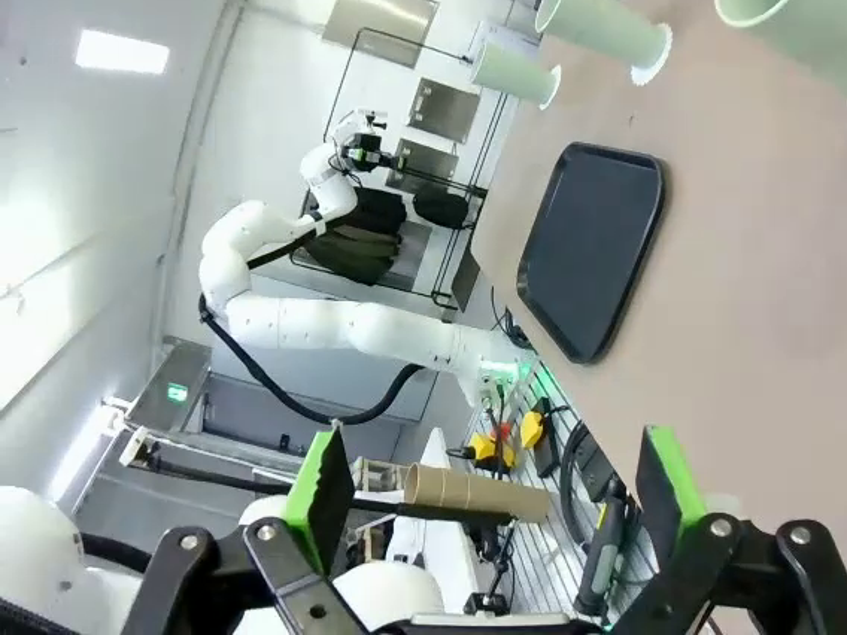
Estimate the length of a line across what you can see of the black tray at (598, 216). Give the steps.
Actual size ≈ 26.7 cm
Opposite edges: (553, 338), (622, 150)
Apparent size = √((622 - 553)² + (338 - 150)²) = 200 px
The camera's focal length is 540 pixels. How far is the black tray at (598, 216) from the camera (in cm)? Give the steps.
Distance from the camera = focal length · actual size / apparent size = 540 · 26.7 / 200 = 72.1 cm
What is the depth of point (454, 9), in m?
4.076
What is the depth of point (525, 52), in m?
4.221
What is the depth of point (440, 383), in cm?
469.1
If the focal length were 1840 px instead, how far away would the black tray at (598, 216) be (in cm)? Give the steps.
Distance from the camera = focal length · actual size / apparent size = 1840 · 26.7 / 200 = 245.6 cm
